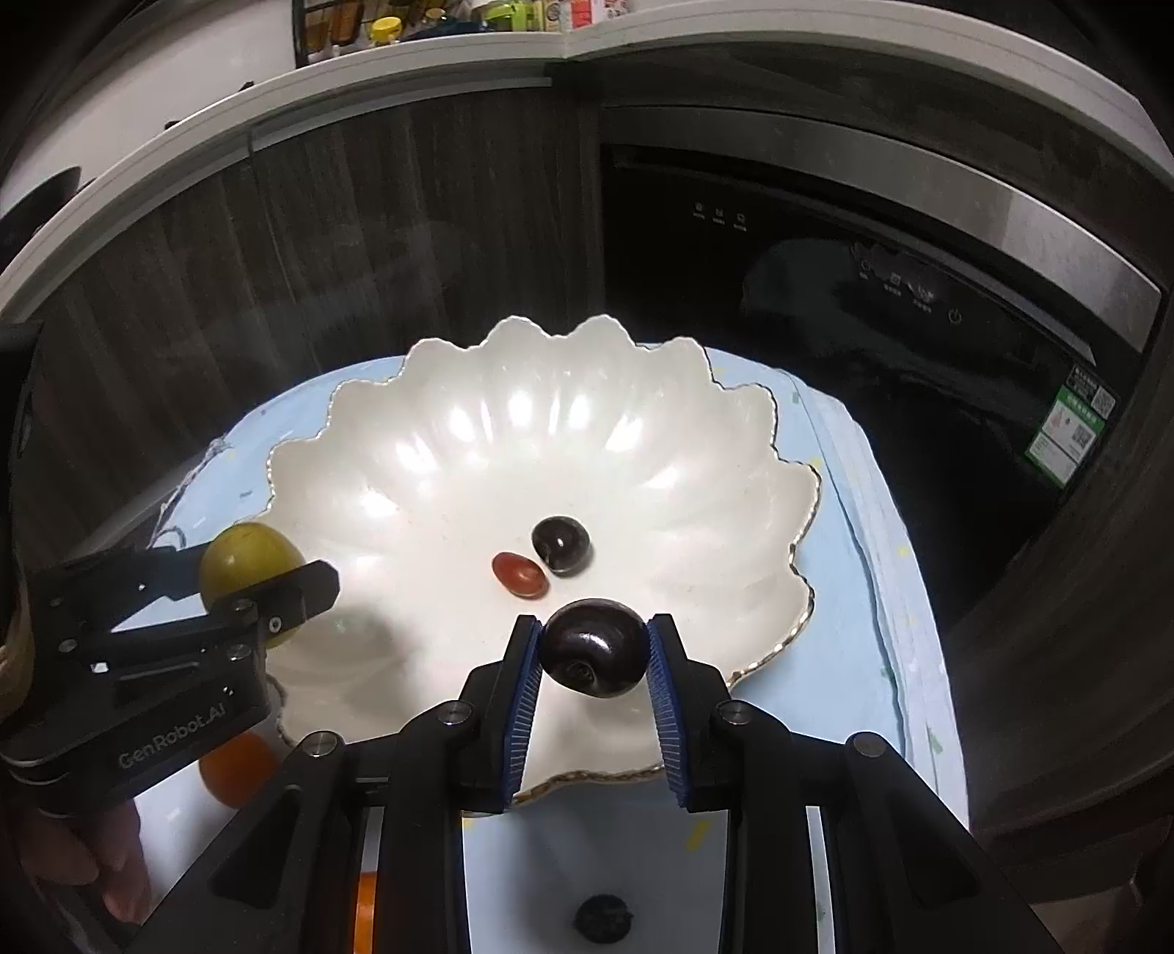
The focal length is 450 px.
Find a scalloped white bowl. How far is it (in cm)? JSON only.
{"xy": [430, 472], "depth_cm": 28.1}
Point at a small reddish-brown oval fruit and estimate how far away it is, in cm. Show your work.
Pixel: (519, 574)
Edges: (498, 553), (541, 596)
Apparent span = √((541 − 498)² + (596 − 553)²) = 61 px
Actual span ≈ 3.0 cm
Distance = focal length × actual span / apparent span = 450 × 3.0 / 61 = 22.1 cm
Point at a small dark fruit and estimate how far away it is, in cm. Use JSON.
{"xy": [593, 647], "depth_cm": 10.7}
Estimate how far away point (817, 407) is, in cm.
29.8
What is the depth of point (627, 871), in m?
0.14
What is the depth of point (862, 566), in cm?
21.8
